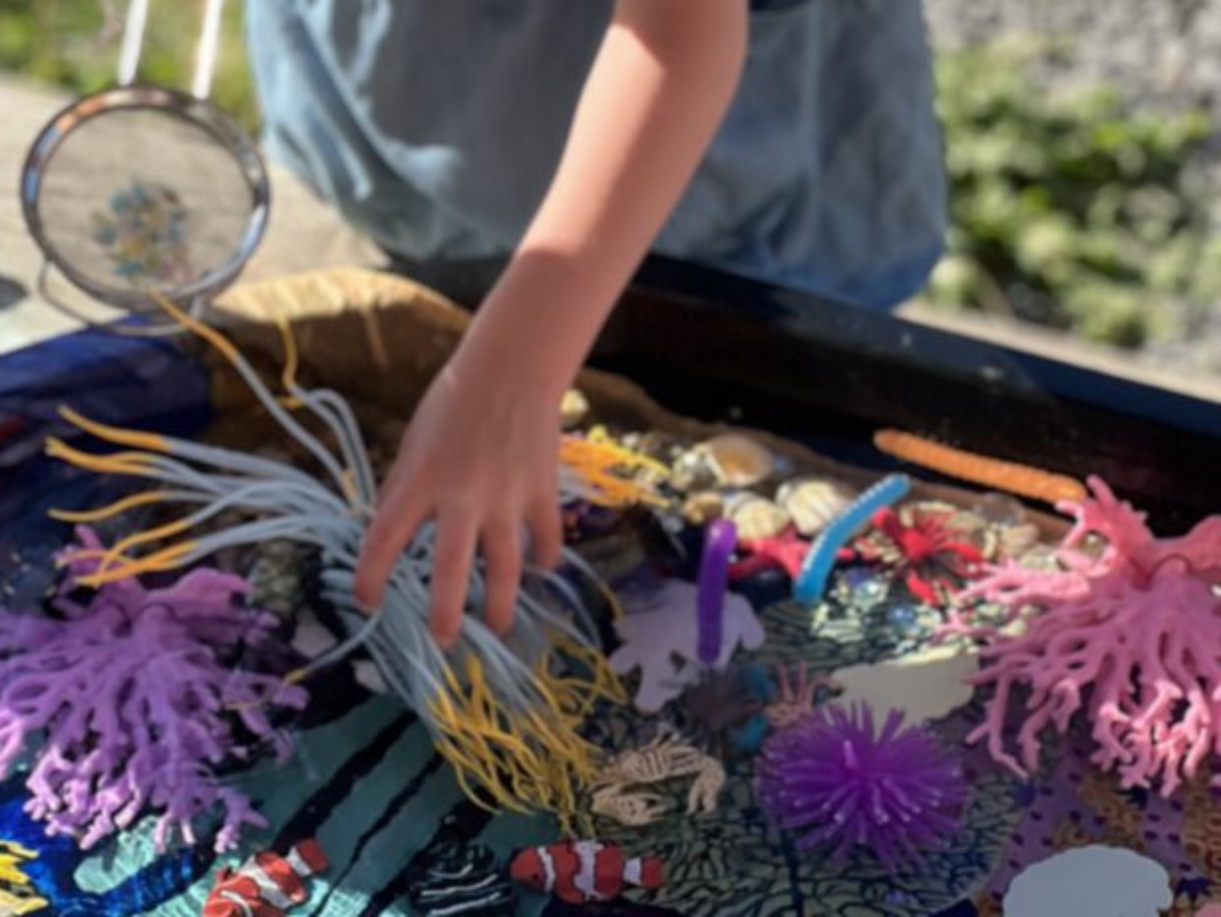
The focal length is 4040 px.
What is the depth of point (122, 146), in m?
1.835
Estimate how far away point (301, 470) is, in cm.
174.5
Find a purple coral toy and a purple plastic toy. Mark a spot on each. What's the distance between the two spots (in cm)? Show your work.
Purple coral toy: at (114, 709), depth ≈ 161.7 cm
Purple plastic toy: at (862, 784), depth ≈ 158.3 cm
Difference across the image ≈ 29.7 cm
Depth difference = 161.7 - 158.3 = 3.4 cm
Straight-line distance = sqrt(difference across the image^2 + depth difference^2) = sqrt(29.7^2 + 3.4^2) = 29.9 cm
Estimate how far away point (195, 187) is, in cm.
183.5
